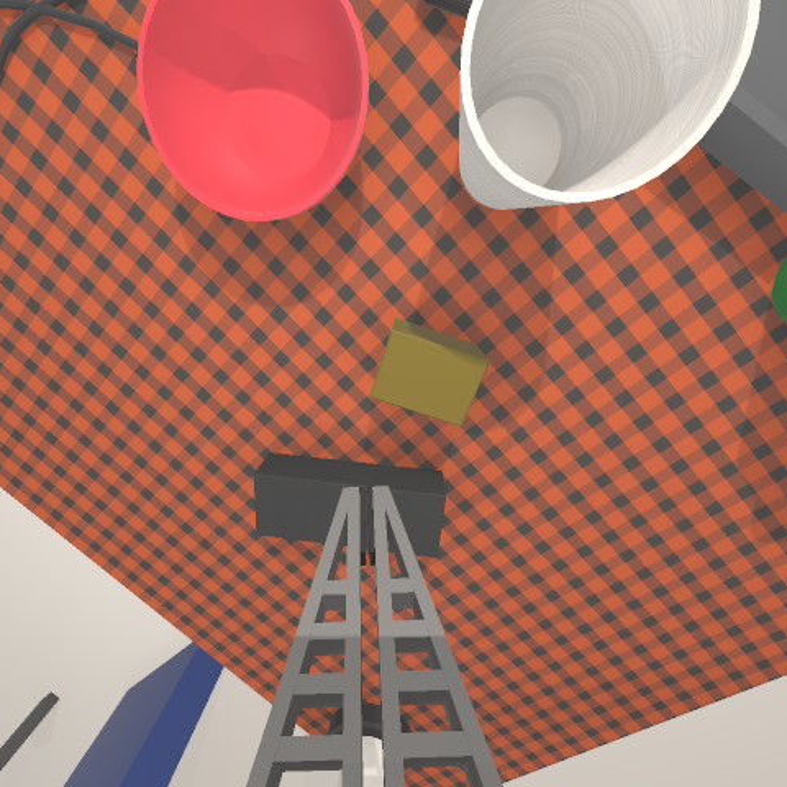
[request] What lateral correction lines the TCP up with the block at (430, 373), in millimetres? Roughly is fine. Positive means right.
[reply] 40
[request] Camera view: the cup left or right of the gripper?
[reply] right
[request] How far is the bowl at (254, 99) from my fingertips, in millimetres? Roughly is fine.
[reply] 247
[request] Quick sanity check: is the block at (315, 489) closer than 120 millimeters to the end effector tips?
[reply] nope
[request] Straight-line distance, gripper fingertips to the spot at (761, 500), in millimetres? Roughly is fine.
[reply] 337
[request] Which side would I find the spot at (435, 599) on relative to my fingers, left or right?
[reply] right
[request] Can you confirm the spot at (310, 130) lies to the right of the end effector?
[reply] nope
